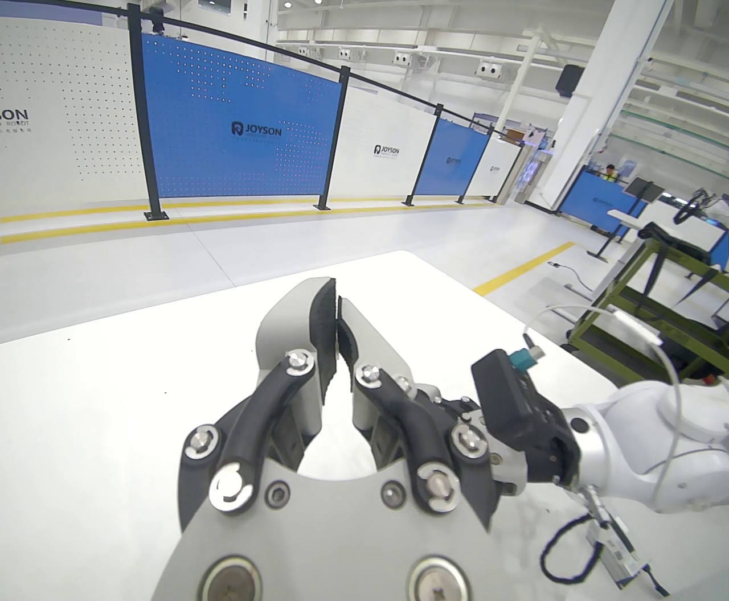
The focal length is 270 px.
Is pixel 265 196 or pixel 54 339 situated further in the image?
pixel 265 196

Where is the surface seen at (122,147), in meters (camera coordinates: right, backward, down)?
(-1.316, -1.522, -0.928)

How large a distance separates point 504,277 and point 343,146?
1.92m

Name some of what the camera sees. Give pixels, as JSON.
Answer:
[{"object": "green cart", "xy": [655, 307]}]

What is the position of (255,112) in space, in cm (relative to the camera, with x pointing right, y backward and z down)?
(-63.5, -188.4, -135.6)

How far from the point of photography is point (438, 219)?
3.27 m

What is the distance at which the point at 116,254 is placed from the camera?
1421 mm

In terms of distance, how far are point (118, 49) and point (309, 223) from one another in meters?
1.51

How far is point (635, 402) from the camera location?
0.21 metres

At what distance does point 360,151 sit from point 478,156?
233.2 centimetres

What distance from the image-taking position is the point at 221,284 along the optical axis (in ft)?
4.74

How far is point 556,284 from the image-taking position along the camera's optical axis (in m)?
2.64

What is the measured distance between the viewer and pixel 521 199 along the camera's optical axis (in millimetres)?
5091

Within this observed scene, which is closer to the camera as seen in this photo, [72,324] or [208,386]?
[208,386]

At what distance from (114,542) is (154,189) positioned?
83.19 inches

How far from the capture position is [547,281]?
262.7cm

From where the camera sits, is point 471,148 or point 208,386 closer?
point 208,386

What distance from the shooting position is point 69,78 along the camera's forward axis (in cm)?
119.7
